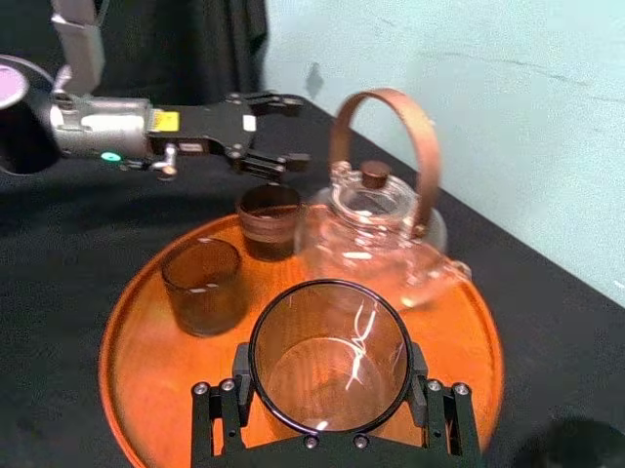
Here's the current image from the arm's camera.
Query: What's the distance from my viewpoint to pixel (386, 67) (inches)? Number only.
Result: 23.8
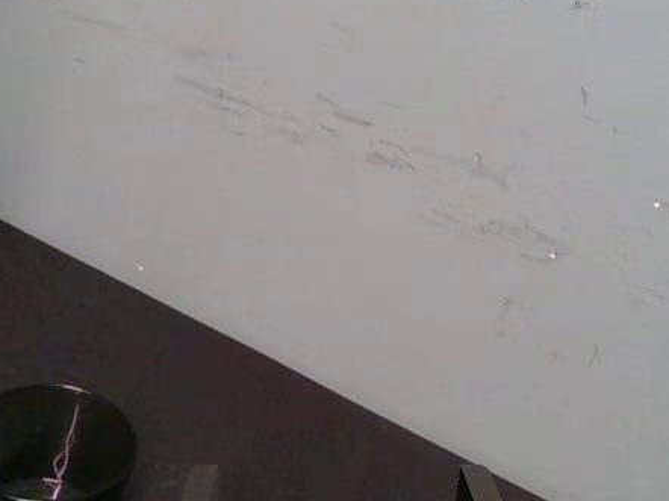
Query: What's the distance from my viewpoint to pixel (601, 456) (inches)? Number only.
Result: 15.7
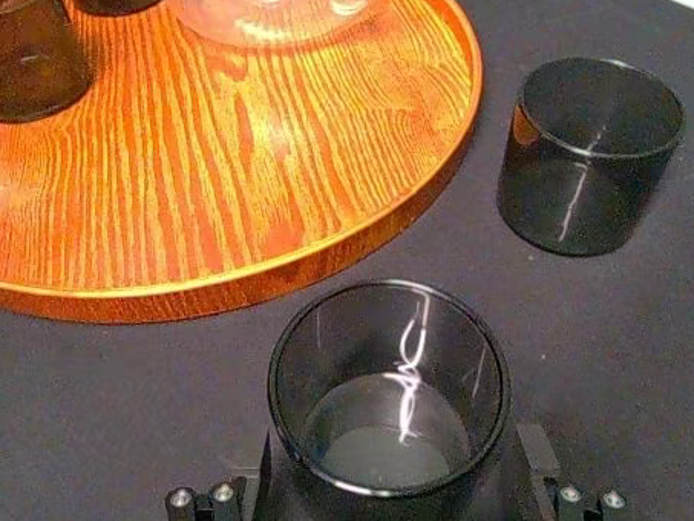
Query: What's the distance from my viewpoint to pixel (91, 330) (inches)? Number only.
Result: 9.6
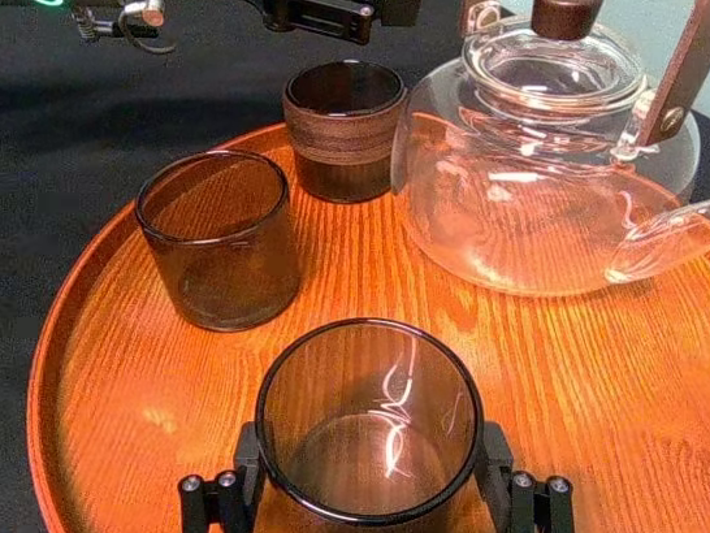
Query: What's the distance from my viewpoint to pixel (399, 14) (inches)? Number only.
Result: 10.3
